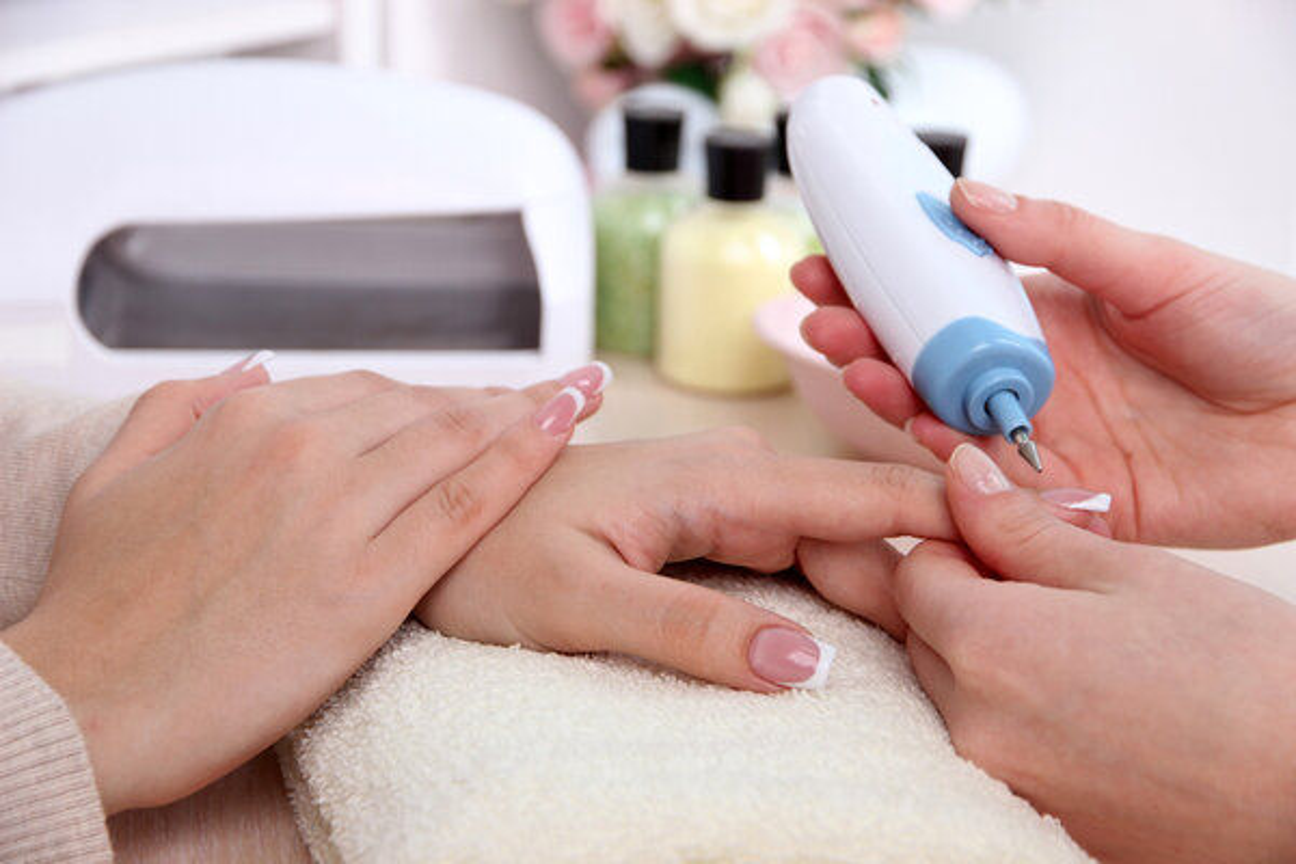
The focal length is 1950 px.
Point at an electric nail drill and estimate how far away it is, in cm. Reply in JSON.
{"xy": [919, 262], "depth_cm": 51.7}
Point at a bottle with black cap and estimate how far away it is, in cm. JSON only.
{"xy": [724, 275], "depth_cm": 71.2}
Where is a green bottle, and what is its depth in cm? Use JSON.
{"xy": [638, 230], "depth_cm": 75.2}
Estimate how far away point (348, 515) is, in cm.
47.2
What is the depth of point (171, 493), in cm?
48.3
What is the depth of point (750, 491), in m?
0.486
